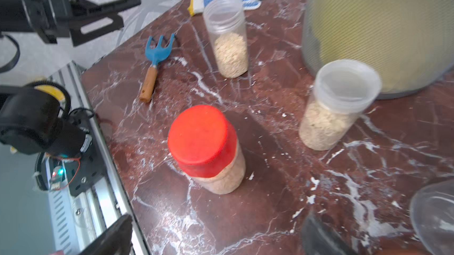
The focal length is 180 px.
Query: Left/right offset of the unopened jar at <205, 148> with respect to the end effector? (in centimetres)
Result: Approximately 1.2 cm left.
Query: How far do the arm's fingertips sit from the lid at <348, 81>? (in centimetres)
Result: roughly 18.1 cm
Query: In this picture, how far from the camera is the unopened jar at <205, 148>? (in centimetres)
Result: Its depth is about 17.0 cm.
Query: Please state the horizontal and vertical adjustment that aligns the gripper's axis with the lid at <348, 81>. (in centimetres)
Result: Move the gripper 13.3 cm right and 4.0 cm up.
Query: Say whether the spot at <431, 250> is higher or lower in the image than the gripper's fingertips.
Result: In the image, the spot at <431, 250> appears lower than the gripper's fingertips.
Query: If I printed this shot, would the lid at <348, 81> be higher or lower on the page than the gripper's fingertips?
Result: The lid at <348, 81> is higher in the shot.
